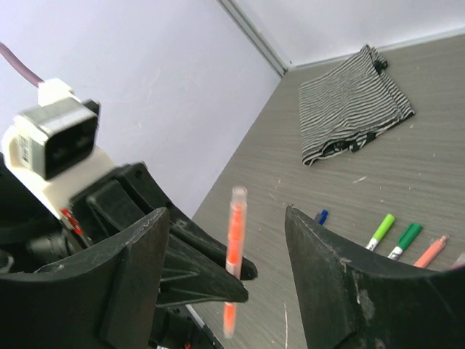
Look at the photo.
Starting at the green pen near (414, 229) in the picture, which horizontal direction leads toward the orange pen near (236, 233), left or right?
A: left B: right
A: left
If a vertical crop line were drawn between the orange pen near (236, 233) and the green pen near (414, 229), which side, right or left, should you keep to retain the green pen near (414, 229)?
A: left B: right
B: right
